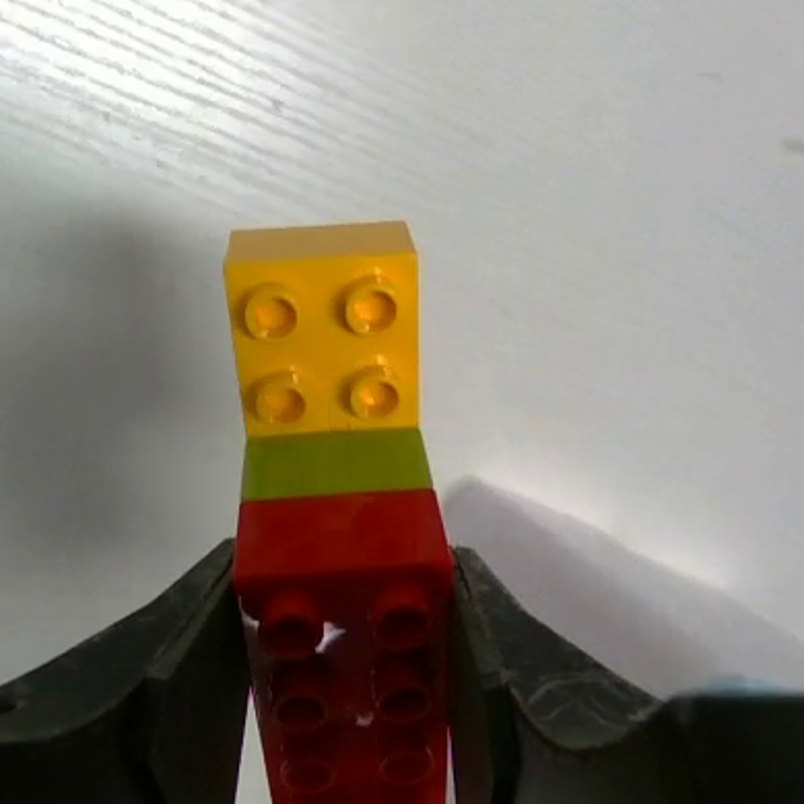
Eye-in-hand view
Sliding the red lego at (343, 576) over to the yellow brick at (320, 297) would move it in the image in this vertical direction: up.
The displacement taking the lime green brick at (351, 462) to the yellow brick at (320, 297), expressed in the camera's left/right, up/down and forward/back, is 0.5 cm to the left, 2.6 cm up and 0.7 cm back.
